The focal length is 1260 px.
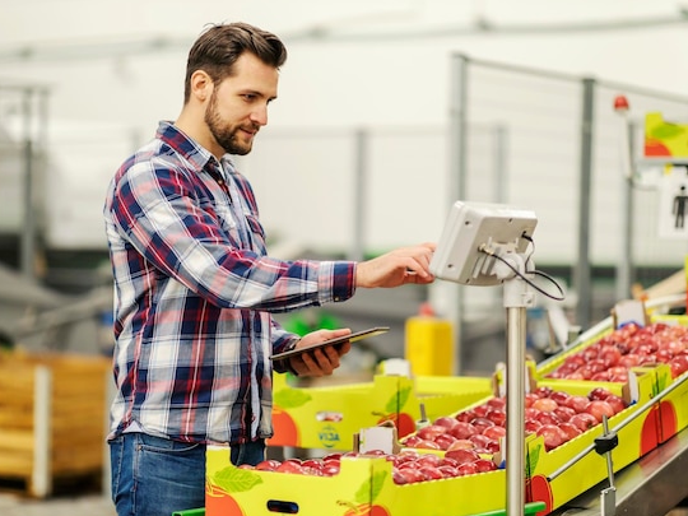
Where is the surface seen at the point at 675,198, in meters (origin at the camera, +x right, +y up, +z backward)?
(1.05, 0.19, -4.02)

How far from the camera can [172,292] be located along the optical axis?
2294mm

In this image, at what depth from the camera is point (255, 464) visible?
244cm

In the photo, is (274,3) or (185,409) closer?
(185,409)

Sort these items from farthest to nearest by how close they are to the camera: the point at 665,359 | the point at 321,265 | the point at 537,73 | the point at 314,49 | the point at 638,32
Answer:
the point at 314,49
the point at 638,32
the point at 537,73
the point at 665,359
the point at 321,265

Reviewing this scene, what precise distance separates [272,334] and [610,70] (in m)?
7.31

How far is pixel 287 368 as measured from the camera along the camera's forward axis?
2624 millimetres

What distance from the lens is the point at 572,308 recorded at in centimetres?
760

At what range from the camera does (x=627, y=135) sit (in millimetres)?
4469

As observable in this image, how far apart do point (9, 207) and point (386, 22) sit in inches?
136

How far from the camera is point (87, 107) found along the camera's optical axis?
481 inches

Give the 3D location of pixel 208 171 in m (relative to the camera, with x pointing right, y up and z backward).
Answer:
(-0.26, 0.17, -2.41)

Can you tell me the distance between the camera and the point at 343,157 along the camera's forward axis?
9.76 meters

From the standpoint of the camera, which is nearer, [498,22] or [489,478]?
[489,478]

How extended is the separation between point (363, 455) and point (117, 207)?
64 centimetres

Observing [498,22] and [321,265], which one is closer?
[321,265]

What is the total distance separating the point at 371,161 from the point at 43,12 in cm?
451

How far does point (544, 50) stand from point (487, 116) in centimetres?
411

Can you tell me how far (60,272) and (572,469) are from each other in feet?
26.8

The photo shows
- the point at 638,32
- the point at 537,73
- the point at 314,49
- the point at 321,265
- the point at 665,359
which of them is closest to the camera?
the point at 321,265

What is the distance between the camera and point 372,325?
7.86 meters

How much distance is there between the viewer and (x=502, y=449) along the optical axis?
7.81 ft

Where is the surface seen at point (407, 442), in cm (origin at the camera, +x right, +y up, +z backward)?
(13, -39, -266)
